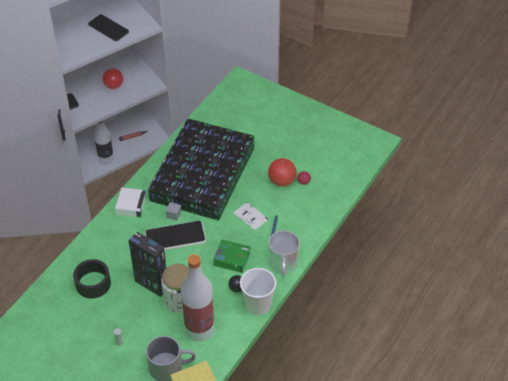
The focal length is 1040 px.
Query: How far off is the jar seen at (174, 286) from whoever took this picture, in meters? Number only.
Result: 2.62
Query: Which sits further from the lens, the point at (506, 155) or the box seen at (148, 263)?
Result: point at (506, 155)
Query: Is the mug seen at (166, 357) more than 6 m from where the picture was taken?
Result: no
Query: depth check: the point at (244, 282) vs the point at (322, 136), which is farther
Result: point at (322, 136)
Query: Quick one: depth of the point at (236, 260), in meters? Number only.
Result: 2.77
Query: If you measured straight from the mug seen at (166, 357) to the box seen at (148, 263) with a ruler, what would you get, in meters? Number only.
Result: 0.24
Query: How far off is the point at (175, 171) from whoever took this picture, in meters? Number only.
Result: 2.94
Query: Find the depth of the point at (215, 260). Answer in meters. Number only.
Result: 2.77
